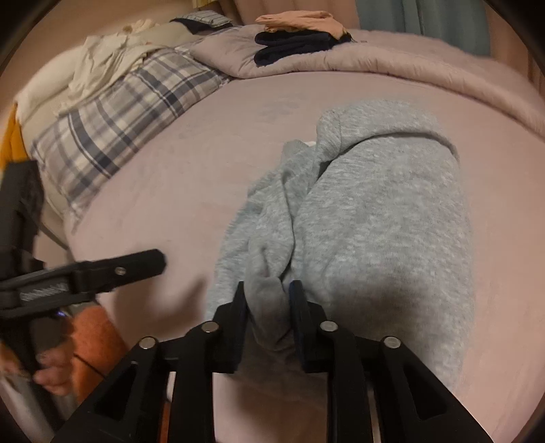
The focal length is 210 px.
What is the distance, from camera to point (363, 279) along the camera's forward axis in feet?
0.376

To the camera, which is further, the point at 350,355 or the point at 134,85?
the point at 134,85

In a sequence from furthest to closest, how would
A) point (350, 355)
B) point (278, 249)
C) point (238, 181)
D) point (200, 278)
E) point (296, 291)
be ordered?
point (238, 181), point (200, 278), point (278, 249), point (296, 291), point (350, 355)

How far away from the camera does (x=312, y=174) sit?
0.163m

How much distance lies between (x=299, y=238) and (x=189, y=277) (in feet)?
0.456

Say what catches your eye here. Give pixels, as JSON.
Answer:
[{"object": "soft grey fleece garment", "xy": [371, 204]}]

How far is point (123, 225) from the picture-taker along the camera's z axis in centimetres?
31.6

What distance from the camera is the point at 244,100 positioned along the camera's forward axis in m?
0.491

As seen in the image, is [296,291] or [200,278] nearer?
[296,291]

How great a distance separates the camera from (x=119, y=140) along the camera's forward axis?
0.444m

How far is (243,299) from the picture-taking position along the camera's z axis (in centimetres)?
10.6

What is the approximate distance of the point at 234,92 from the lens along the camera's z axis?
56.7 cm

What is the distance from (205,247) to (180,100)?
0.608 metres

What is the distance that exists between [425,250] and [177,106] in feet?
2.457

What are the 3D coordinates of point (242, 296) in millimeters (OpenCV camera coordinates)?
(-16, 33, 106)

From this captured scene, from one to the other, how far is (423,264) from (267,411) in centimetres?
15.8

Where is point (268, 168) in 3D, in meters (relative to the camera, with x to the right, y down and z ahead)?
(-0.004, -0.091, 0.280)

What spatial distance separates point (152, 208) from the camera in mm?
316
